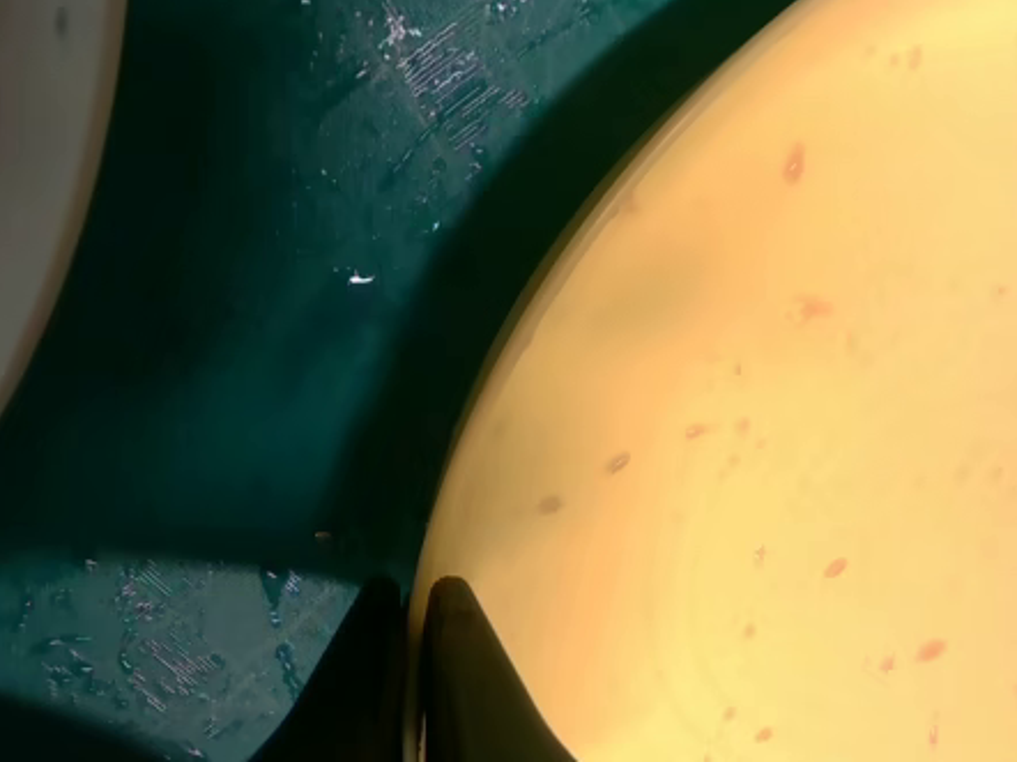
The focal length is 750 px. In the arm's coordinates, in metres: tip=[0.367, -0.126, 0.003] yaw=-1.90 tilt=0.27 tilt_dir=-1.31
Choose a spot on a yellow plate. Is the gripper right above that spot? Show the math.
Yellow plate: pixel (769, 521)
Where the gripper would land: (393, 573)
Gap right in the image ≈ 0.055 m
Gap up in the image ≈ 0.005 m
Image right, in the arm's axes = (cos(yaw), sin(yaw)) = (cos(-1.90), sin(-1.90)) = (-0.323, -0.946)
Image up, in the arm's axes = (-sin(yaw), cos(yaw)) = (0.946, -0.323)
Move = gap right · image right + gap up · image up = 0.055 · (-0.323, -0.946) + 0.005 · (0.946, -0.323) = (-0.013, -0.054) m
Goal = tip + move = (0.367, -0.126) + (-0.013, -0.054) = (0.354, -0.180) m
Length of the move = √((-0.013)² + (-0.054)²) = 0.056 m
Lined up (within 0.02 m)? 0.056 ≥ 0.02, so no
